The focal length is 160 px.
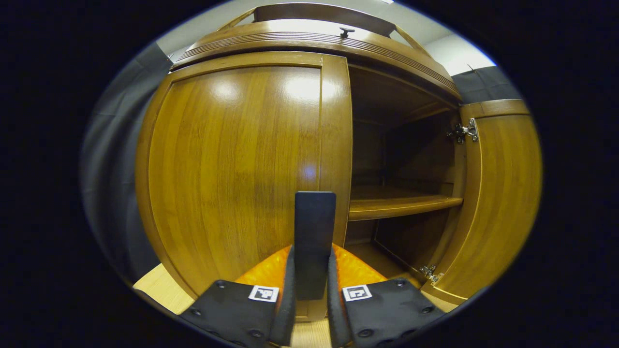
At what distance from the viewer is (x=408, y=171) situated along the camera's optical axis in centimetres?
40.0

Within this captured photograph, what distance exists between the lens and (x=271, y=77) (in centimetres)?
13.6

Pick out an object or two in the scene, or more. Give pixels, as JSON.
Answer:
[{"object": "bare shelf", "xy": [401, 203]}, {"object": "wooden shoe cabinet", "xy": [314, 40]}]

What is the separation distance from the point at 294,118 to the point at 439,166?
357 millimetres

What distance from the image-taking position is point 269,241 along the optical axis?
0.488 feet

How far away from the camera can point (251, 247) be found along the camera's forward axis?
14.6 cm

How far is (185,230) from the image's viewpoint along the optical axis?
0.132 metres

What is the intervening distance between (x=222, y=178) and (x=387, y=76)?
273 mm

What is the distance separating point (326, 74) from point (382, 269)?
56.9 cm

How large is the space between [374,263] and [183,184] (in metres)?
0.568

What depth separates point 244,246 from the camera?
144mm

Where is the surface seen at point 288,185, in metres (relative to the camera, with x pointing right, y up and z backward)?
(-0.019, -0.010, -0.148)

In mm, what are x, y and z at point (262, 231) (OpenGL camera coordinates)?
(-48, -66, -147)

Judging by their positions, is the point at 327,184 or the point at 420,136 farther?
the point at 420,136

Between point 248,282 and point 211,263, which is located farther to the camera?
point 211,263

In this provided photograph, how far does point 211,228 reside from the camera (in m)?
0.137

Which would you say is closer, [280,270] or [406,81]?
[280,270]

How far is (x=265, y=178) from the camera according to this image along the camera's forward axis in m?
0.144
